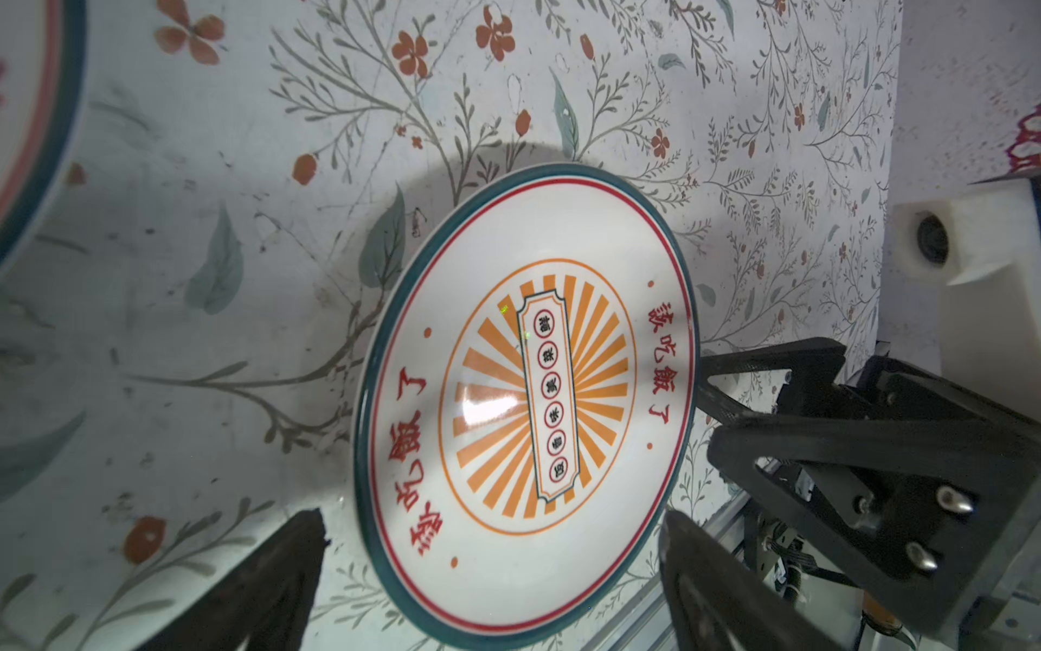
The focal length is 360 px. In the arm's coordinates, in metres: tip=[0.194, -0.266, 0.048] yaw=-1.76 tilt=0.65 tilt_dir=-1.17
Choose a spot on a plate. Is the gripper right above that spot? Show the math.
Plate: pixel (526, 396)
Spot straight below the gripper: (427, 469)
Error right in the image ≈ 0.046 m
Error up in the image ≈ 0.016 m
Image right, in the arm's axes = (cos(yaw), sin(yaw)) = (cos(-1.76), sin(-1.76)) = (-0.188, -0.982)
Image up, in the arm's axes = (-sin(yaw), cos(yaw)) = (0.982, -0.188)
Move = error right × image right + error up × image up = 0.046 × (-0.188, -0.982) + 0.016 × (0.982, -0.188) = (0.007, -0.048) m
Target = tip + move = (0.194, -0.266) + (0.007, -0.048) = (0.201, -0.314) m
Length of the move = √(0.007² + (-0.048)²) = 0.049 m
Lined up (within 0.02 m)? 0.049 ≥ 0.02, so no
